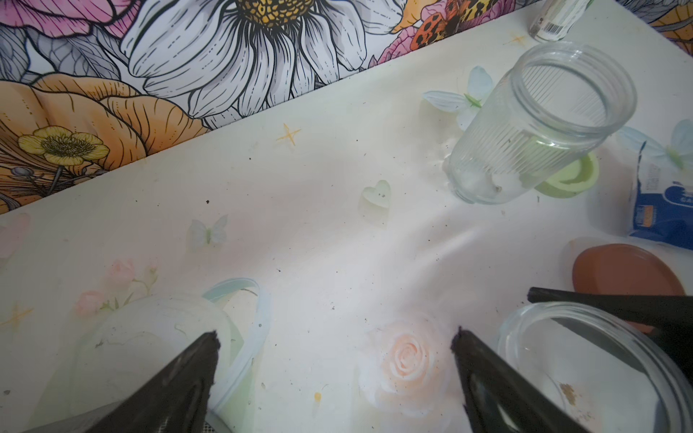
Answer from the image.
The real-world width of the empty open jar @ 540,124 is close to 3.1 inches.
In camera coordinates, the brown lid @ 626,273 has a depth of 9.2 inches.
